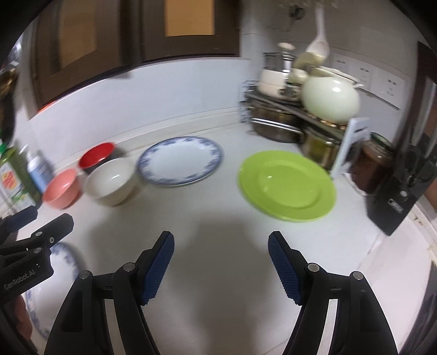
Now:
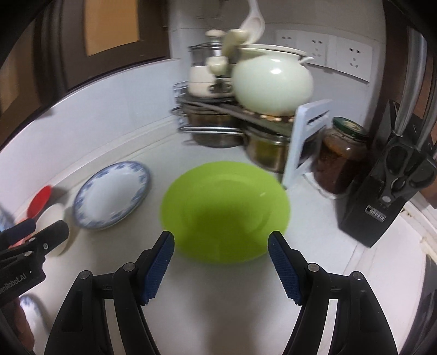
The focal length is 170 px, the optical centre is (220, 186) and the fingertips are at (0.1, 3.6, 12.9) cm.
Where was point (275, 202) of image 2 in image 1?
[324, 189]
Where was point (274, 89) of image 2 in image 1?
[333, 103]
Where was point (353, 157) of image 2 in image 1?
[383, 163]
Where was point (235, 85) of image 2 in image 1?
[304, 93]
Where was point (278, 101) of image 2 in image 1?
[335, 112]
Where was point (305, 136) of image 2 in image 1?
[352, 141]
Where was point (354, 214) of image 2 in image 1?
[380, 205]
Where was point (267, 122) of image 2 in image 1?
[325, 126]
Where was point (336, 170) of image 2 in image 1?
[369, 173]
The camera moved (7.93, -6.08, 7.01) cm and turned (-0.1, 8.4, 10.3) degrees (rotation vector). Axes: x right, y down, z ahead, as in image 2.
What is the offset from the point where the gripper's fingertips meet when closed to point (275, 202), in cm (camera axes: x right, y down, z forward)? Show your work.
Match in image 1: (324, 189)
Lens distortion: too large to triangulate
Depth ≈ 26.9 cm
Right of the camera ≈ 9.0 cm
Down from the camera ≈ 2.7 cm
Offset = (right, down, depth) − fingertips = (9.0, 2.7, 26.9) − (0.1, 3.6, 12.9) = (8.9, -0.9, 14.0) cm
Would closing now pinch that exact spot? no
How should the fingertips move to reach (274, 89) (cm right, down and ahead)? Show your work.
Match in image 1: (333, 103)
Lens distortion: too large to triangulate
Depth ≈ 22.3 cm
Right of the camera ≈ 8.4 cm
Down from the camera ≈ -15.0 cm
Offset = (right, down, depth) − fingertips = (8.4, -15.0, 22.3) − (0.1, 3.6, 12.9) = (8.3, -18.6, 9.4) cm
Would closing now pinch that exact spot? no
